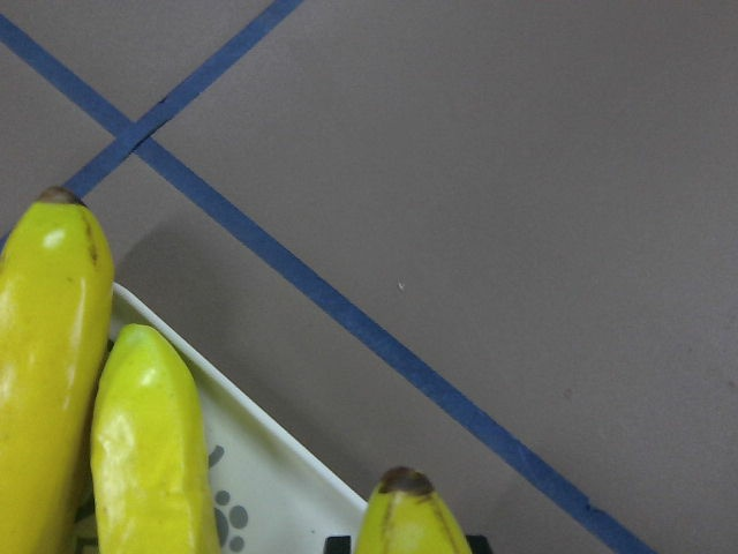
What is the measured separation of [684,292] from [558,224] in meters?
0.060

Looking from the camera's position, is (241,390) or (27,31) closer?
(241,390)

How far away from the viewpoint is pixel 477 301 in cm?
21.9

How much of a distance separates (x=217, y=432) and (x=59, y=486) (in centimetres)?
5.2

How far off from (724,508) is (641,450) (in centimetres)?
3.8

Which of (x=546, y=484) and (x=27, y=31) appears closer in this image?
(x=546, y=484)

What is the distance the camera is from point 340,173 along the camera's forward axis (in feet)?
0.753

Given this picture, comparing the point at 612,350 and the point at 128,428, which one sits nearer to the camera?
the point at 128,428

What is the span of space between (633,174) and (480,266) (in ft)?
0.285

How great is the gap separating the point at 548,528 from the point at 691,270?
12.6 centimetres

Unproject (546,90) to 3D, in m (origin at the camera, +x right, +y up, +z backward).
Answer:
(0.083, 0.089, -0.252)

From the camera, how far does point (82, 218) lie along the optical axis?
0.174 meters

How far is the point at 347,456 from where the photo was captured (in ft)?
0.647

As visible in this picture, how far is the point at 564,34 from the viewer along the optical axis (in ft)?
0.861

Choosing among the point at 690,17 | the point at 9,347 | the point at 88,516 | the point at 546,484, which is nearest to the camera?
the point at 9,347

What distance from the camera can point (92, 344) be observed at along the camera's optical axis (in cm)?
16.6

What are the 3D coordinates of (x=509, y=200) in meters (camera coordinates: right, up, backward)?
(0.061, 0.035, -0.233)

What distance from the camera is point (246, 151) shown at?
22.8 centimetres

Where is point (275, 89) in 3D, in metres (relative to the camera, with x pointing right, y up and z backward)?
(-0.042, 0.085, -0.238)

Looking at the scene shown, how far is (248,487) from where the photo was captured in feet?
0.623

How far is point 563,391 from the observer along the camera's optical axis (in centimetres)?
21.2

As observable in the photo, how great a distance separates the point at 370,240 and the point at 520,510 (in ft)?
0.387

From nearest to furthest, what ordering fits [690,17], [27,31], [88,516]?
1. [88,516]
2. [27,31]
3. [690,17]
